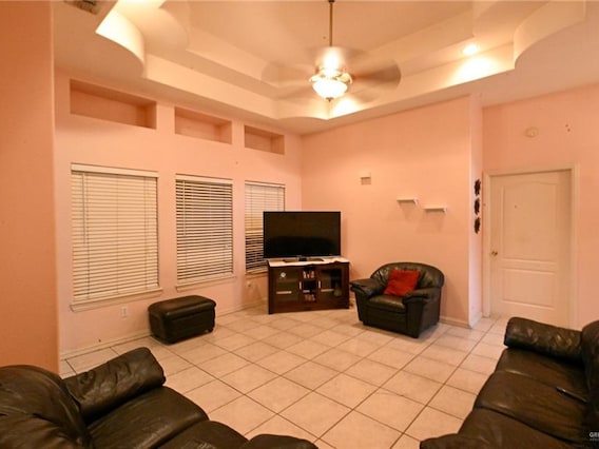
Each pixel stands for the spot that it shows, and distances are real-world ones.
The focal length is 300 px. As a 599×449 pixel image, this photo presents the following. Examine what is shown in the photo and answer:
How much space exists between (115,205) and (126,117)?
4.14 feet

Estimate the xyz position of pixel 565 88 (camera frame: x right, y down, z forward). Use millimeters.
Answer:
(3394, -1737, 3714)

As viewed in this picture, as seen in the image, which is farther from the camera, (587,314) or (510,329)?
(587,314)

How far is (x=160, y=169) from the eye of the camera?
421 cm

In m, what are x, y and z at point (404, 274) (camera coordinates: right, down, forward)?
(1.51, 0.72, 4.27)

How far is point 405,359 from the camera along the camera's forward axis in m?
3.22

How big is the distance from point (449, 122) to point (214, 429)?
441 centimetres

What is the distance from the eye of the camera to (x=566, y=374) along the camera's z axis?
198 centimetres

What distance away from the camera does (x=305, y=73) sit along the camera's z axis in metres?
3.63

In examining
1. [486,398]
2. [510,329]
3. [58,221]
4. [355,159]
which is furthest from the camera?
[355,159]

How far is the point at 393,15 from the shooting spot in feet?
10.6

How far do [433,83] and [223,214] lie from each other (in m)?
3.58

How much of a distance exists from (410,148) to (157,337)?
4.46 m

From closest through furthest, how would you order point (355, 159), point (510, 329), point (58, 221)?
point (510, 329)
point (58, 221)
point (355, 159)

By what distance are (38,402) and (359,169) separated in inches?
189

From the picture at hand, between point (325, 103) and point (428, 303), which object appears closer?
point (428, 303)

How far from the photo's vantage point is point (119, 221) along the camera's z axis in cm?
389

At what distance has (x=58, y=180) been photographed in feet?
11.2

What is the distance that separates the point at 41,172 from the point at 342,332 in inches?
137

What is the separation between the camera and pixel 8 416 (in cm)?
109

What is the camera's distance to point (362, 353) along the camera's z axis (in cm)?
340

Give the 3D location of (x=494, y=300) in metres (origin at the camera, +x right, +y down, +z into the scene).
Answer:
(3.00, 1.18, 4.54)

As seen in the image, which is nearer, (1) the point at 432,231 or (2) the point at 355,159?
(1) the point at 432,231
